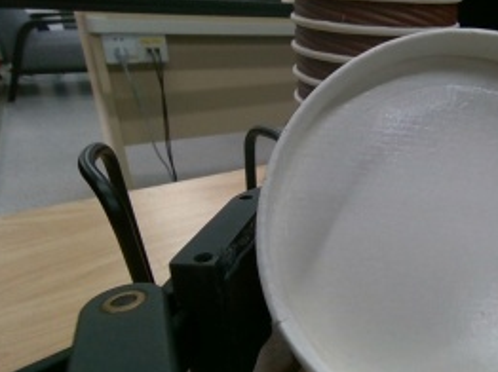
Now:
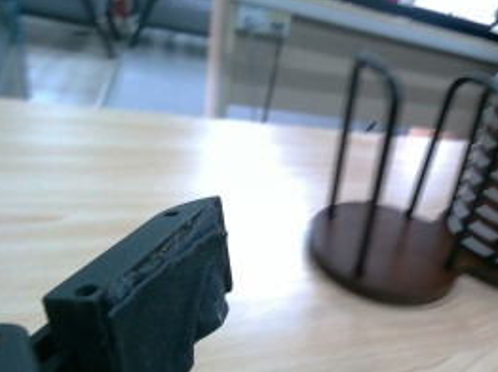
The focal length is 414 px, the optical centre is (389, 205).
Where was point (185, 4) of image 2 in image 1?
[63, 41]
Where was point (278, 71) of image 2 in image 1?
[167, 98]
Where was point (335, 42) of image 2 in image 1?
[223, 54]
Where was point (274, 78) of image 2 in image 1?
[166, 107]
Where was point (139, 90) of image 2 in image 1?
[31, 147]
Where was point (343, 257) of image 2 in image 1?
out of view
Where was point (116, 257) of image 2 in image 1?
on the gripper
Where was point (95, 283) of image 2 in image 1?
on the gripper
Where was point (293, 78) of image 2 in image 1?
[189, 102]
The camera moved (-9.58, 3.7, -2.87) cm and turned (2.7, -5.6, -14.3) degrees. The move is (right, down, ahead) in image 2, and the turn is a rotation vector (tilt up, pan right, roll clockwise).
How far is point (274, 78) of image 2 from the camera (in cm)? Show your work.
Match in image 1: (166, 107)
Lens distortion: small
Corrected for the turn = (166, 107) rotated by (-2.7, 5.6, 14.3) degrees = (244, 87)
Parallax in x = 244 − 274 = -30 px
Pixels from centre = 244 − 389 = -145 px
Depth = (focal length × move right − pixels from centre × move ahead) ÷ parallax = (414 × (-9.58) − (-145) × (-2.87)) ÷ (-30) = (-3966.12 − 416.15) ÷ (-30) = -4382.27 ÷ (-30) = 146.1 cm
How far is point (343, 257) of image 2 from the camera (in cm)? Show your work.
Match in image 1: out of view, so can't triangulate
Depth ≈ 25.9 cm
